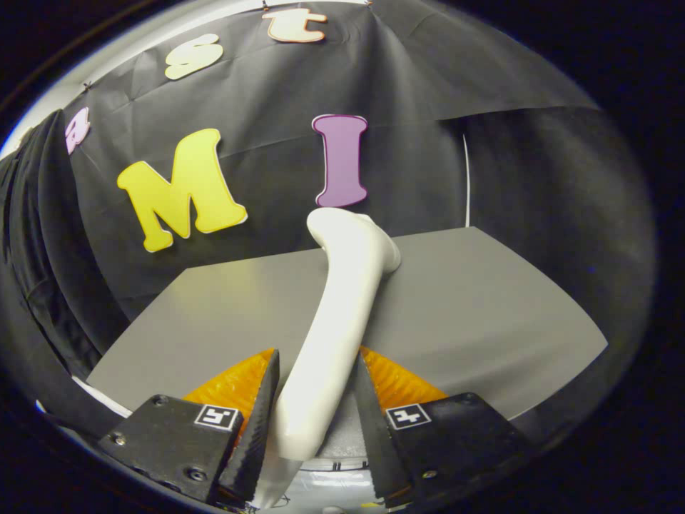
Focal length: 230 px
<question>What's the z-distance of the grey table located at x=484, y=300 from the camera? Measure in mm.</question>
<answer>~158 mm</answer>
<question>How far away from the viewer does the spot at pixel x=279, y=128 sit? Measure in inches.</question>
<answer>~17.7 in</answer>
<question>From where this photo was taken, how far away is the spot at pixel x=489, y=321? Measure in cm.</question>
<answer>~13.5 cm</answer>
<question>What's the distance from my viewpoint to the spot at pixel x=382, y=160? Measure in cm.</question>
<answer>~50.8 cm</answer>
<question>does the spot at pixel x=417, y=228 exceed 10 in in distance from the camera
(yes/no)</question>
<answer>yes</answer>
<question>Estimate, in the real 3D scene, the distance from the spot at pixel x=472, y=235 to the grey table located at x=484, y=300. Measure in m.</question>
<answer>~0.155 m</answer>
